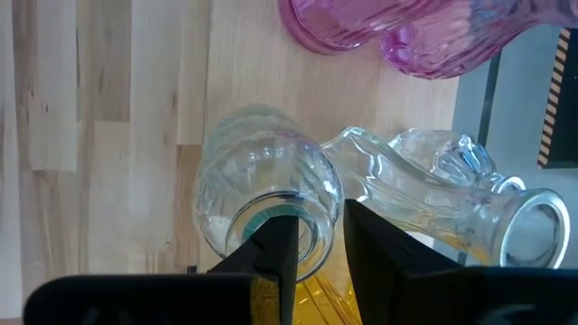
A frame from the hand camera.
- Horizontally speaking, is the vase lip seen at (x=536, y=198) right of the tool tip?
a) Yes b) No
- a) Yes
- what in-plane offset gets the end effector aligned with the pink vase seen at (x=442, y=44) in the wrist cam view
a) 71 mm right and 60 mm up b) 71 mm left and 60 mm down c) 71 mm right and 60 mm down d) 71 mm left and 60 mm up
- a) 71 mm right and 60 mm up
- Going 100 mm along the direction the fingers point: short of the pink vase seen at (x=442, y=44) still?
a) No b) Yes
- a) No
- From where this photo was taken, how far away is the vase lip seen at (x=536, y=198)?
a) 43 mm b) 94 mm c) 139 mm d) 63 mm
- b) 94 mm
